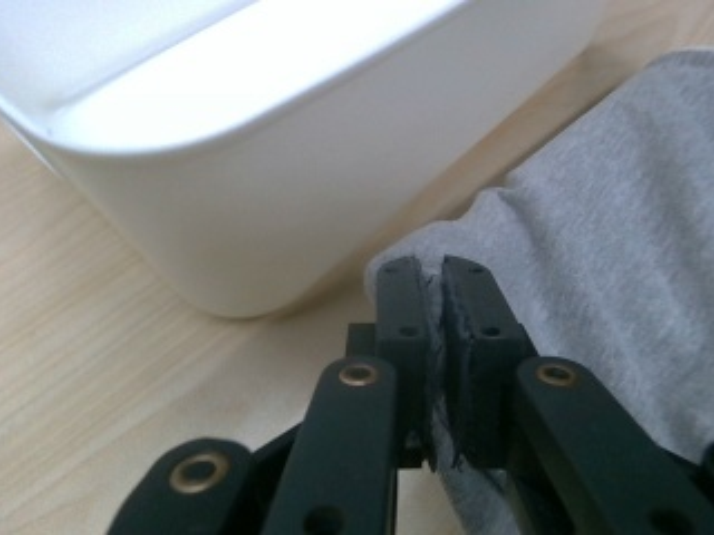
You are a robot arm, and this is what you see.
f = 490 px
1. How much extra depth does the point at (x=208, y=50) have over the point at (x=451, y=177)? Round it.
0.06 meters
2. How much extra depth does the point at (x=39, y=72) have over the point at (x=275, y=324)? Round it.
0.06 meters
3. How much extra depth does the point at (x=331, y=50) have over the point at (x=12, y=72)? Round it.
0.04 meters
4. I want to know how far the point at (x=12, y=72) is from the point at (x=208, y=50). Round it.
0.10 meters
